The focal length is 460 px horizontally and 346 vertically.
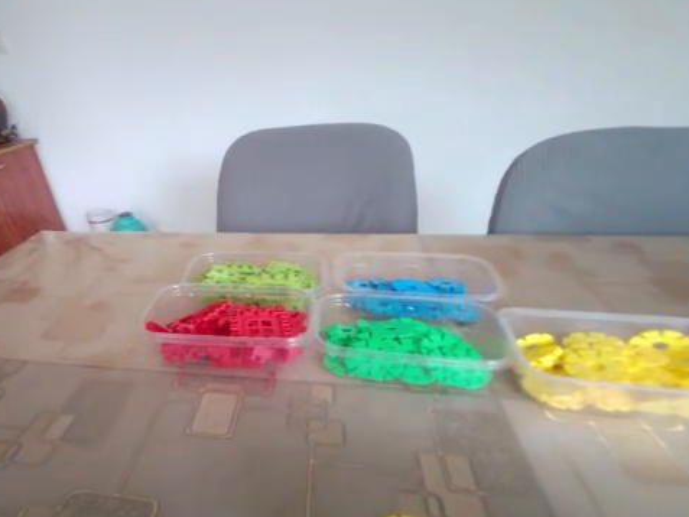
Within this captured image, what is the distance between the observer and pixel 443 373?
16.30 inches

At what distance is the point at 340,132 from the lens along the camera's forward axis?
37.71 inches

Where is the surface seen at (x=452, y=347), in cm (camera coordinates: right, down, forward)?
(8.9, 10.4, 43.4)

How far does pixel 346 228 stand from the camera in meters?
1.033

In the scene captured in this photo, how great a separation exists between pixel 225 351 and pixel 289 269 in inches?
7.05

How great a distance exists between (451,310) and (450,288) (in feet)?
0.129

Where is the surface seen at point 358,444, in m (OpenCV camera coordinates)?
(0.008, 0.184, 0.346)

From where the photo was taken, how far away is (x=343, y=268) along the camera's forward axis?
1.785 ft

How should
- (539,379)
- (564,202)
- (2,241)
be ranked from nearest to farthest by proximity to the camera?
(539,379) → (564,202) → (2,241)

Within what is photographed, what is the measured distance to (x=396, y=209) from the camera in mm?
999

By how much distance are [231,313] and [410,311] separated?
0.625 ft

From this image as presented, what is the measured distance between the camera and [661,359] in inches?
16.74

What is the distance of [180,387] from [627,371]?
1.152 ft

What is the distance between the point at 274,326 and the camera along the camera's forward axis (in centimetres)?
40.6

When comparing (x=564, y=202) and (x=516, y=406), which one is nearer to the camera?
(x=516, y=406)

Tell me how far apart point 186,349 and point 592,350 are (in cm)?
33.5

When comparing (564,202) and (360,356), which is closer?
(360,356)

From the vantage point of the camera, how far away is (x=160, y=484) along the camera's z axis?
0.288 metres

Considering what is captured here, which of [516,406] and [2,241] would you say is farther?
[2,241]

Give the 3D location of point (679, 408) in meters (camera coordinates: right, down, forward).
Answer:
(0.231, 0.144, 0.396)

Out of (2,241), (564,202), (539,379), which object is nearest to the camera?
(539,379)

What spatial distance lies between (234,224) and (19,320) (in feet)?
1.945

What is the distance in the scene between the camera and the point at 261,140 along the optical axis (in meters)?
0.931
